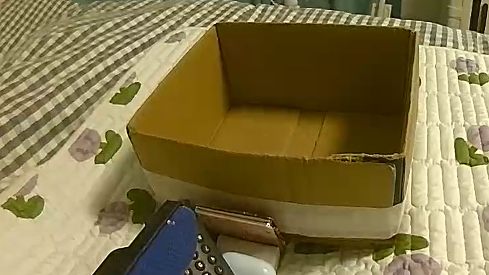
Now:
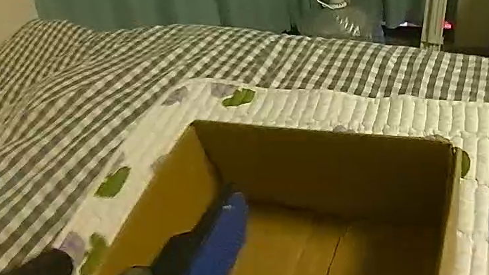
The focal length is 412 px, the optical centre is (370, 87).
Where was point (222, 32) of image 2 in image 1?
[207, 0]
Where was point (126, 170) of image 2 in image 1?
[137, 85]
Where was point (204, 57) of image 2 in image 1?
[196, 14]
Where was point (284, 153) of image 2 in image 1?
[286, 47]
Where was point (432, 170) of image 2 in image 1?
[396, 55]
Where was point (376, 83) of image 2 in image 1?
hidden
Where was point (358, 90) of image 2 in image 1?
hidden
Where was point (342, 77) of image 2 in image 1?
hidden
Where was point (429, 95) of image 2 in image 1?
hidden
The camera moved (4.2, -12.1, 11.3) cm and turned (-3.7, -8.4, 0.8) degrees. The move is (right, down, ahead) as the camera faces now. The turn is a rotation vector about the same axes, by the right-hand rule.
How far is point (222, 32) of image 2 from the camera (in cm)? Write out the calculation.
Match in image 1: (207, 0)
Lens distortion: too large to triangulate
Estimated depth ≈ 65.2 cm
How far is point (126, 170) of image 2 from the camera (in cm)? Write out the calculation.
Match in image 1: (137, 85)
Lens distortion: too large to triangulate
Estimated depth ≈ 38.6 cm
